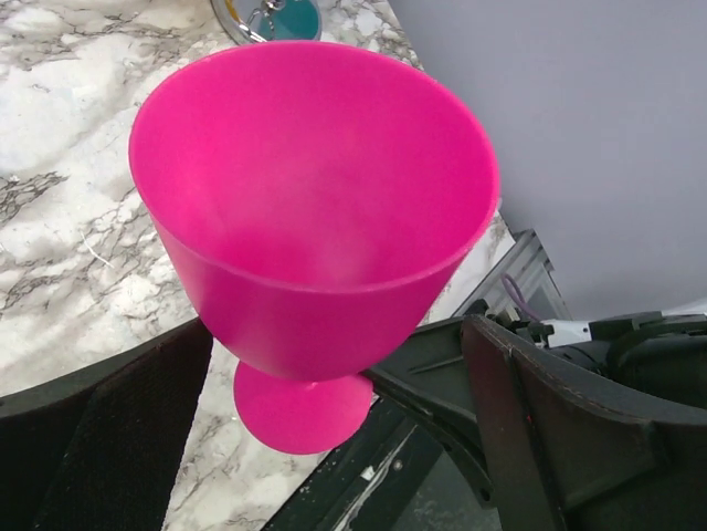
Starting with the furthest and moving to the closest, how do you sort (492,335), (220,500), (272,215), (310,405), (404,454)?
(404,454) → (220,500) → (310,405) → (272,215) → (492,335)

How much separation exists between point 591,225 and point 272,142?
2.340 feet

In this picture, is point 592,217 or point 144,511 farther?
point 592,217

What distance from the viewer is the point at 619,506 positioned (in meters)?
0.066

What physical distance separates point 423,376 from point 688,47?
1.889 feet

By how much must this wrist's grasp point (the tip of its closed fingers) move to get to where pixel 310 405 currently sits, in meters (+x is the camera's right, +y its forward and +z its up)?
(-0.016, 0.071, -0.050)

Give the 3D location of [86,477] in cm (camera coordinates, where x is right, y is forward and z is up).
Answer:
(-5.0, 7.9, -3.8)

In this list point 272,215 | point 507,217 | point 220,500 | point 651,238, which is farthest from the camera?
point 507,217

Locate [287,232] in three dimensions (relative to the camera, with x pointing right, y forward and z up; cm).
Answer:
(-2.6, 16.2, 1.4)

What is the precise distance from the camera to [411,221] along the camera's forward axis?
14.6 centimetres

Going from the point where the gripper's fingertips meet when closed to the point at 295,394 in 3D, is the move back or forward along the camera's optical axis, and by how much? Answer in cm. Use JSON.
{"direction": "forward", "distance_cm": 7.3}

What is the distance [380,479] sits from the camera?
514mm

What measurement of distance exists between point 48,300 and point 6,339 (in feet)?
0.131

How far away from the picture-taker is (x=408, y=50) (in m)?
0.695

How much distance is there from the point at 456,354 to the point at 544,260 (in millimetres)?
634

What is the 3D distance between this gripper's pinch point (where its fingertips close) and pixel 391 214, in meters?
0.043

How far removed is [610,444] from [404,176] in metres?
0.097

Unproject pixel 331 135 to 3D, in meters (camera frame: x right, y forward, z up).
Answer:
(-0.008, 0.143, 0.045)

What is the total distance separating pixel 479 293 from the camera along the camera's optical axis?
0.684 meters

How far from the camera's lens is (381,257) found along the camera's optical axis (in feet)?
0.527

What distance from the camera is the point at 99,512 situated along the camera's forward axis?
0.273ft

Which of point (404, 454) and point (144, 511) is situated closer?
point (144, 511)

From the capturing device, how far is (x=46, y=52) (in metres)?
0.390

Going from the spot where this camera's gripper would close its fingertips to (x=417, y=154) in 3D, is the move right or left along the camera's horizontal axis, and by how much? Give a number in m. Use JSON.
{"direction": "right", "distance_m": 0.026}

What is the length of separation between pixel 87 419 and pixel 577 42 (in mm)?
715

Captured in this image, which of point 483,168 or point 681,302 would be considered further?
point 681,302

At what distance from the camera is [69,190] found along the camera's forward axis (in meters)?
0.380
